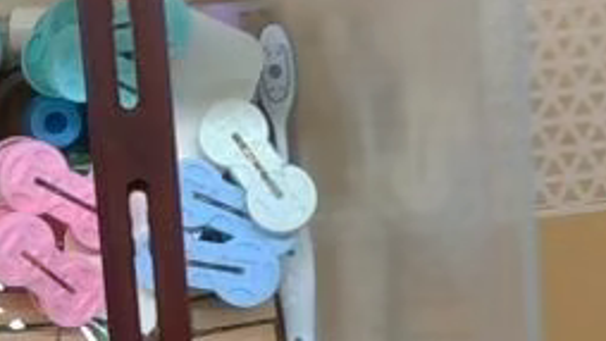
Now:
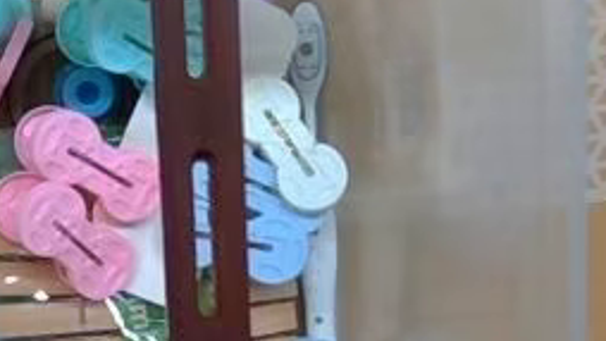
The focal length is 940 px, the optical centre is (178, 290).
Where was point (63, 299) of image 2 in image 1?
[38, 327]
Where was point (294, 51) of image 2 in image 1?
[262, 73]
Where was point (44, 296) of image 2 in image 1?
[19, 325]
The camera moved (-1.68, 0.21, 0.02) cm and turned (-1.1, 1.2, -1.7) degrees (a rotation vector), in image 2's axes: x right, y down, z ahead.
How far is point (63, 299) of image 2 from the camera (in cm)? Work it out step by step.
Same point in image 1: (38, 327)
Lens distortion: small
Without the rotation = (38, 327) rotated by (1.1, -1.2, 1.7) degrees = (17, 305)
Parallax in x = 17 - 63 = -46 px
Pixels from centre = 17 - 178 = -161 px
Depth = (focal length × move right - pixels from centre × move ahead) / parallax = (940 × (-1.68) - (-161) × 0.02) / (-46) = (-1579.2 - (-3.22)) / (-46) = -1575.98 / (-46) = 34.3 cm
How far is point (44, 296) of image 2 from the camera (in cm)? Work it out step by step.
Same point in image 1: (19, 325)
Lens distortion: small
Without the rotation = (19, 325) rotated by (1.1, -1.2, 1.7) degrees = (-2, 302)
Parallax in x = -2 - 44 = -46 px
Pixels from centre = -2 - 178 = -180 px
Depth = (focal length × move right - pixels from centre × move ahead) / parallax = (940 × (-1.68) - (-180) × 0.02) / (-46) = (-1579.2 - (-3.6)) / (-46) = -1575.6 / (-46) = 34.3 cm
